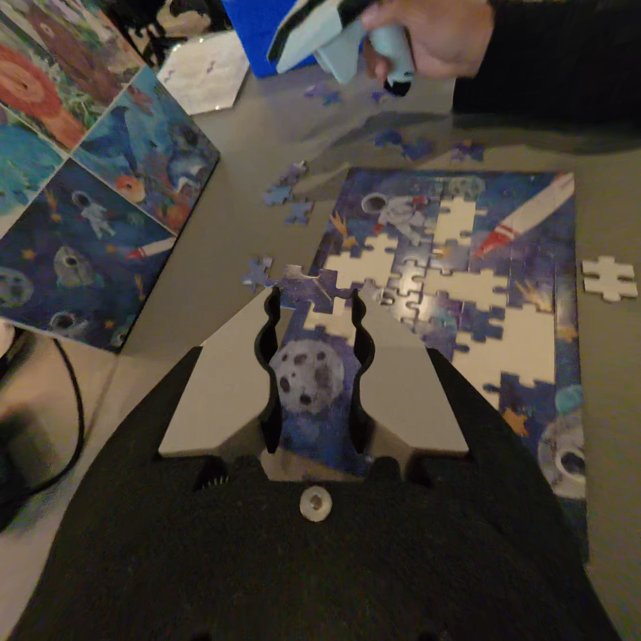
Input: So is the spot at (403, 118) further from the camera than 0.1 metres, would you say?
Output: yes
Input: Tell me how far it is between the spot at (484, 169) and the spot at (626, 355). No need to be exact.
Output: ~0.20 metres
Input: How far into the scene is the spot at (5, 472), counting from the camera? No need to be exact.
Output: ~0.21 metres
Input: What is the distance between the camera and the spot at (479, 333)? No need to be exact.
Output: ~0.21 metres
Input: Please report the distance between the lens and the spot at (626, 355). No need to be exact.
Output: ~0.18 metres
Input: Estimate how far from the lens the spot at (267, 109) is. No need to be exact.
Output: ~0.41 metres
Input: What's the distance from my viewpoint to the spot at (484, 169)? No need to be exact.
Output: ~0.27 metres
